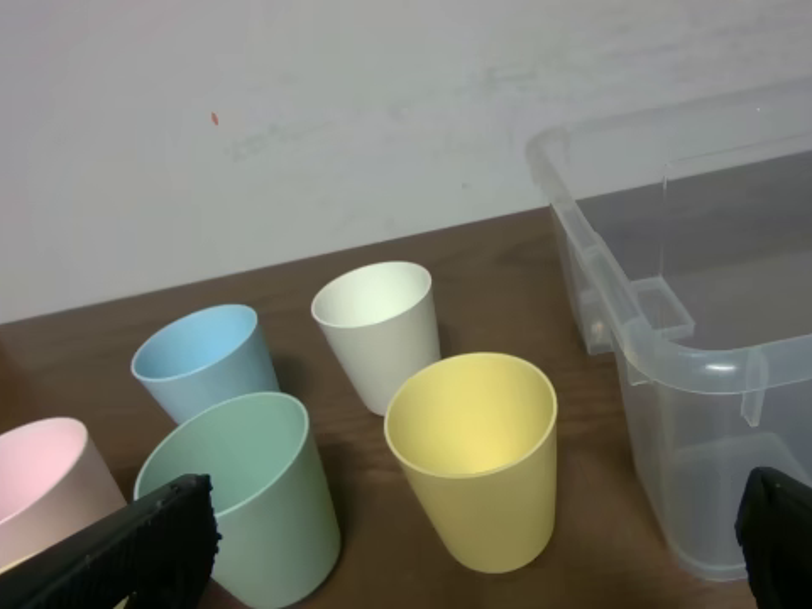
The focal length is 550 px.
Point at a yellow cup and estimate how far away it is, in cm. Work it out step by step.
Pixel: (471, 413)
Edges: (470, 354), (470, 567)
Apparent size = 567 - 354 = 213 px
Physical size ~ 9.9 cm
Depth = focal length * physical size / apparent size = 550 * 9.9 / 213 = 25.6 cm
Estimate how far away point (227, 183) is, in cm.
56.6
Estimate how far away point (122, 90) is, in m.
0.513
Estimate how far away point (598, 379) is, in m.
0.358
